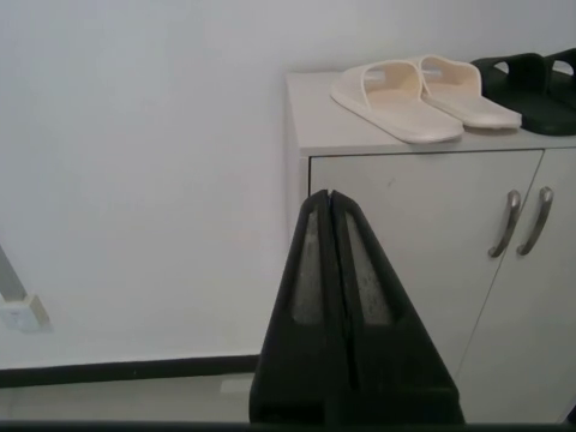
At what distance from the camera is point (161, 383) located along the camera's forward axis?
0.895 m

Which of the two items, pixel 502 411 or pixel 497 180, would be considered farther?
pixel 502 411

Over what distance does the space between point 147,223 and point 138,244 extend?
48 millimetres

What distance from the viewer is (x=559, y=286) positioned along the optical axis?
0.485 m

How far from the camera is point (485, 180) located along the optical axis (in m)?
0.385

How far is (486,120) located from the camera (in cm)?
36.1

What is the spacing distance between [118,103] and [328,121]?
13.65 inches

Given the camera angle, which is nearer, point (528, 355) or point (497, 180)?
point (497, 180)

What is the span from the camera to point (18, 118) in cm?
57.2

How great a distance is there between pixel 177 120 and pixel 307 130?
296mm

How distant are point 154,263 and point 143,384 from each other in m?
0.348

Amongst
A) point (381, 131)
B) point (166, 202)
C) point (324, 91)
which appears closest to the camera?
point (381, 131)

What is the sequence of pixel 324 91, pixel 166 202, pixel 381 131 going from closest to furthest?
pixel 381 131 → pixel 324 91 → pixel 166 202

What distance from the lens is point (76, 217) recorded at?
66.6cm

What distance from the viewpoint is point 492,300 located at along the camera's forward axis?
1.615 ft

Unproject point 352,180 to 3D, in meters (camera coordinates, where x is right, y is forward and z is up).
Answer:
(0.060, 0.366, 0.033)

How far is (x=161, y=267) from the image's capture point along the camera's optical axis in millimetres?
739

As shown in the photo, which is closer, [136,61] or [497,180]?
[497,180]

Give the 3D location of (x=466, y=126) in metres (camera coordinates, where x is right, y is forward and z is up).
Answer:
(0.176, 0.381, 0.088)

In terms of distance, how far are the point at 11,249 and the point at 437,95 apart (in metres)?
0.726

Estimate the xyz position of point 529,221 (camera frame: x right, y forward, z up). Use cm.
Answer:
(26.6, 42.0, -0.6)

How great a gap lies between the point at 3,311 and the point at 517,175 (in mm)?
874

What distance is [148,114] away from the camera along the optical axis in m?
0.587
